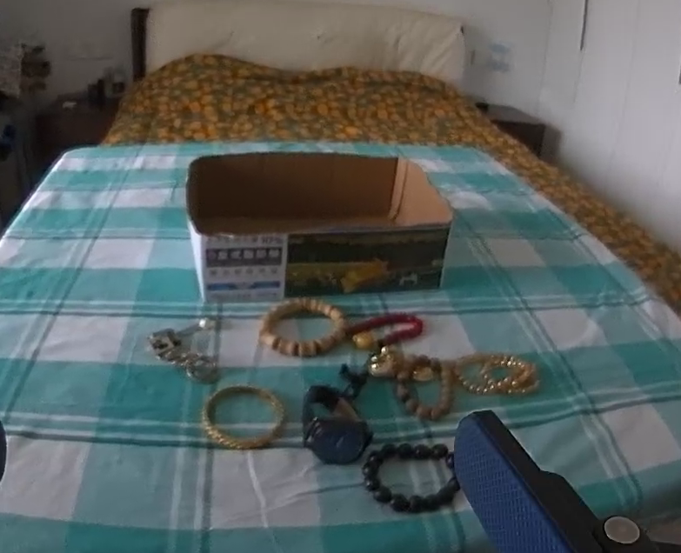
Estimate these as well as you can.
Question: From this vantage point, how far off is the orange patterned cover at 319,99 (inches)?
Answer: About 92.8 inches.

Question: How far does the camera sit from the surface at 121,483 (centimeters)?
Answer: About 34.1 centimeters.

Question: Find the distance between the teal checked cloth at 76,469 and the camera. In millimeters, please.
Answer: About 342 millimeters.

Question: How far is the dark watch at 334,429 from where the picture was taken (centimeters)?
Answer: About 38.0 centimeters.

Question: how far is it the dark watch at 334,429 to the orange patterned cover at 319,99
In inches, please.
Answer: About 85.8 inches.

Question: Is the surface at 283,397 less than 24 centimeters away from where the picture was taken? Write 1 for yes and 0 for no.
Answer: 0

